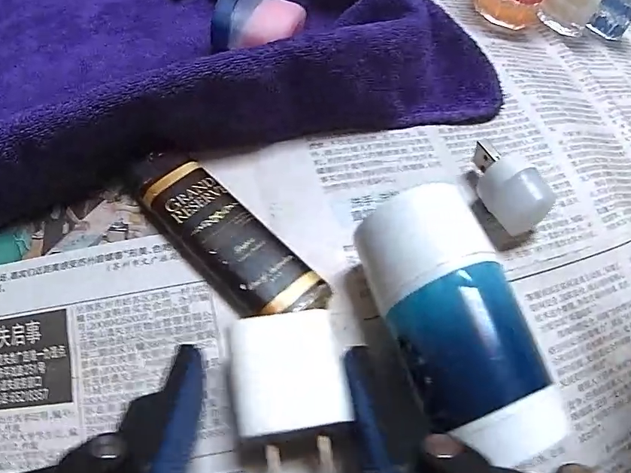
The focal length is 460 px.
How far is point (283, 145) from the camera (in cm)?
16.8
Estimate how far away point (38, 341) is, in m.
0.128
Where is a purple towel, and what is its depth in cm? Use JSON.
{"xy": [80, 70], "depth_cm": 18.6}
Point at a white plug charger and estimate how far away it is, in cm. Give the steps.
Pixel: (285, 358)
Edge pixels: (234, 413), (348, 393)
Span in the image = √((348 − 234)² + (413 − 393)²) = 116 px
Real span ≈ 2.6 cm
Depth = focal length × real span / span in the image = 460 × 2.6 / 116 = 10.3 cm
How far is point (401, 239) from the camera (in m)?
0.110
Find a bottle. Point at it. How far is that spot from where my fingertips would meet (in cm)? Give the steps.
Where the fingertips would meet: pixel (271, 362), depth ≈ 13.1 cm
Bottle: pixel (222, 239), depth ≈ 13.6 cm
Ahead = object depth − fingertip depth = 13.6 − 13.1 = 0.5 cm
Right of the fingertips ≈ -1.4 cm
Down from the fingertips ≈ -3.6 cm
Straight-line distance = √(ahead² + right² + down²) = √(0.5² + (-1.4)² + (-3.6)²) = 3.9 cm
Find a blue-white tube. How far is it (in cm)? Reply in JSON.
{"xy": [435, 274], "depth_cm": 10.4}
